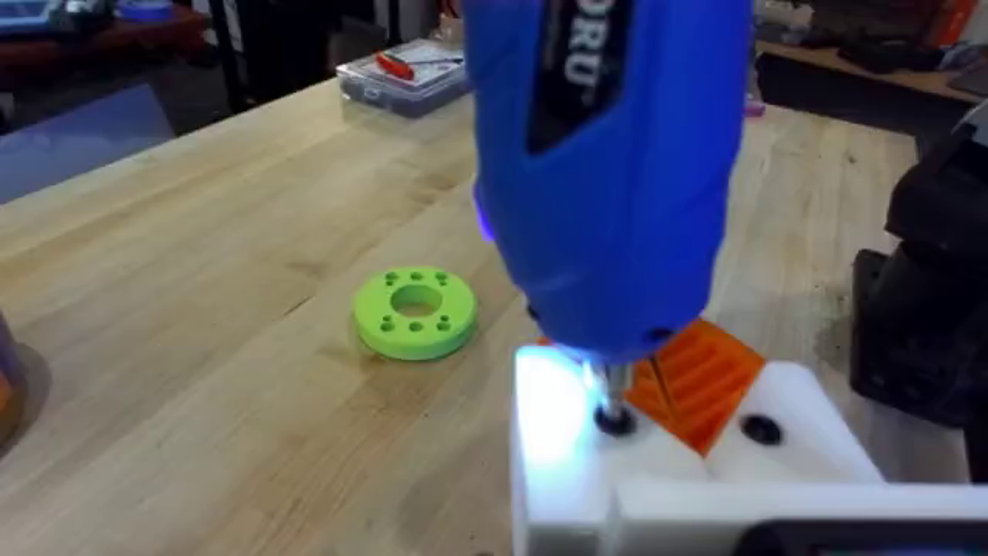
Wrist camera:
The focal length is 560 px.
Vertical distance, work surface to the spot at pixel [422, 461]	0.0 cm
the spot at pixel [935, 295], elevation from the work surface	6.6 cm
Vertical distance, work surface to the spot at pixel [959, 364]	3.3 cm
